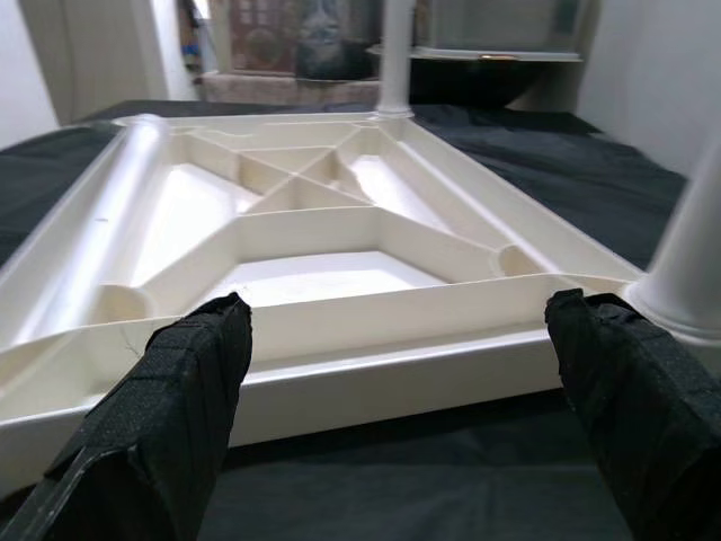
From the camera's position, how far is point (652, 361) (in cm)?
7.1

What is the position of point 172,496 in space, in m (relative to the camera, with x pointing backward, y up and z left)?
(-0.066, -0.033, 0.027)

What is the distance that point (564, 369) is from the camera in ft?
0.318

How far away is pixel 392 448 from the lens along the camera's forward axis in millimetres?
183

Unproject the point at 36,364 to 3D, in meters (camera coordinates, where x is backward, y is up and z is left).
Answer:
(-0.170, -0.036, 0.120)

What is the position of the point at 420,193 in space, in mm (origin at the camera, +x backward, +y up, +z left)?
(-397, 65, -56)

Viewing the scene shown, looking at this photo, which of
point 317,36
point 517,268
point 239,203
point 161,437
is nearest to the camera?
point 161,437

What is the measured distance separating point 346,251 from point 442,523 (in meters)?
0.187

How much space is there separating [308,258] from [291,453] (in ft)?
0.480

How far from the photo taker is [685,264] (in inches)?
7.60

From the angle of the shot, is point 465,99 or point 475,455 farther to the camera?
point 465,99

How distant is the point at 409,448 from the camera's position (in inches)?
7.19

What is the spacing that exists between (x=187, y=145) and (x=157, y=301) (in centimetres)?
28.7

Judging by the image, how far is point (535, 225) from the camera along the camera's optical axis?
11.99 inches

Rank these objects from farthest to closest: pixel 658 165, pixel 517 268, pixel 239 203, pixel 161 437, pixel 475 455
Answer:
pixel 658 165 > pixel 239 203 > pixel 517 268 > pixel 475 455 > pixel 161 437

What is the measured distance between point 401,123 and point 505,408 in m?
0.423

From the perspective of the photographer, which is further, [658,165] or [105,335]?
[658,165]

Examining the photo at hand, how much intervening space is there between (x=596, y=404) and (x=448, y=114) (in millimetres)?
727

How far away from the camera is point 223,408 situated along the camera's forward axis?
0.284 ft

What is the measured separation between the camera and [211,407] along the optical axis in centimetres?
8.1

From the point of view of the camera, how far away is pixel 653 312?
0.206 metres

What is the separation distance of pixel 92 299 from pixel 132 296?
20mm

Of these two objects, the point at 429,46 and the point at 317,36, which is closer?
the point at 429,46
